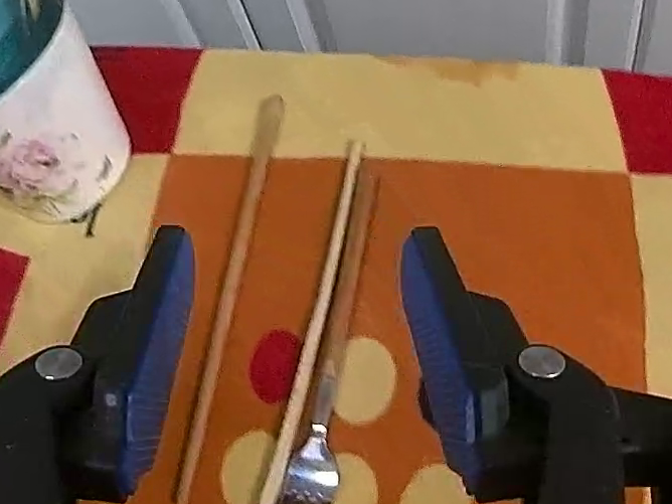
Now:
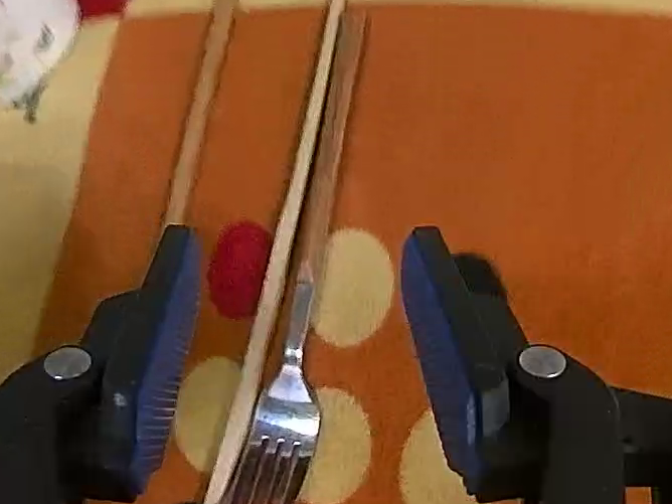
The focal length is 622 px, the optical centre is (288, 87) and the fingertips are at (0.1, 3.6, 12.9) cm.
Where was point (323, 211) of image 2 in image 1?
[342, 323]
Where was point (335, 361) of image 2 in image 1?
[351, 434]
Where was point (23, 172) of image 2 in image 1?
[84, 279]
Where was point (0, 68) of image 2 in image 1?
[67, 191]
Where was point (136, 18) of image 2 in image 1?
[183, 157]
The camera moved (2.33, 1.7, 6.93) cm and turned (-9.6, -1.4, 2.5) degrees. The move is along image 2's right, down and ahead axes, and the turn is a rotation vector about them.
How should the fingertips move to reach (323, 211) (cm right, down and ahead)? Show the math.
Match in image 1: (342, 323)
Lens distortion: too large to triangulate
Depth by eye ≈ 22.0 cm
Right of the camera = (x − centre x) × depth ÷ focal length = (323 − 288) × 22.0 ÷ 622 = 1.2 cm
Down from the camera = (y − centre y) × depth ÷ focal length = (211 − 87) × 22.0 ÷ 622 = 4.4 cm
Offset = (right, down, depth) − fingertips = (1.2, 4.4, 22.0) − (0.1, 3.6, 12.9) = (1.1, 0.8, 9.1) cm
Would the fingertips close on that exact spot? no
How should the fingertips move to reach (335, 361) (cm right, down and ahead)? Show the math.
Match in image 1: (351, 434)
Lens distortion: too large to triangulate
Depth by eye ≈ 19.0 cm
Right of the camera ≈ 1.6 cm
Down from the camera ≈ 9.0 cm
Offset = (right, down, depth) − fingertips = (1.6, 9.0, 19.0) − (0.1, 3.6, 12.9) = (1.5, 5.4, 6.1) cm
Would the fingertips close on that exact spot? no
